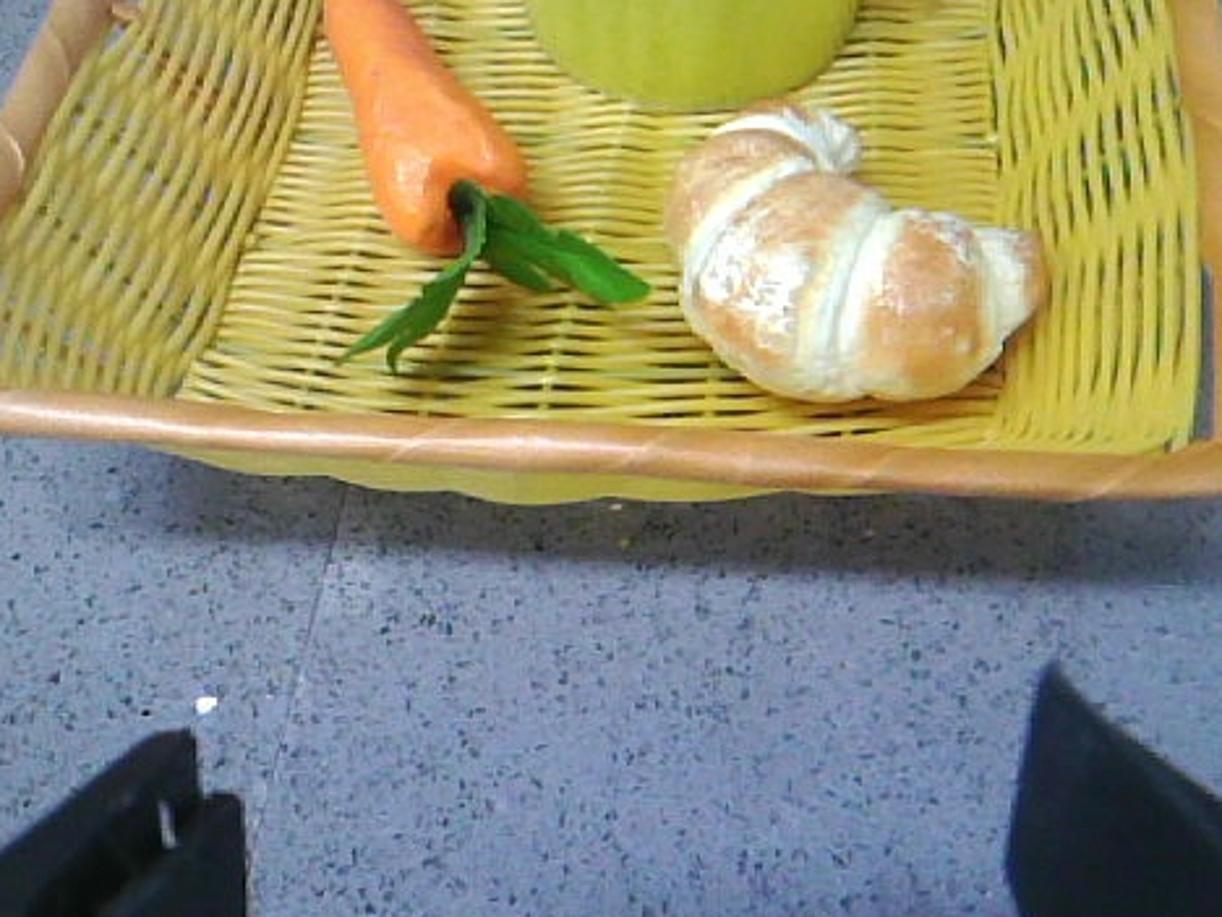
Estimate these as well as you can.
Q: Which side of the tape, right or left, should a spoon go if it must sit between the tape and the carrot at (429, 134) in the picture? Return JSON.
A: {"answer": "left"}
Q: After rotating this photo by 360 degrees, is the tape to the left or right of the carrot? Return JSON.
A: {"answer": "right"}
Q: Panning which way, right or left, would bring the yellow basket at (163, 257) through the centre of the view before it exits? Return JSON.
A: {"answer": "left"}
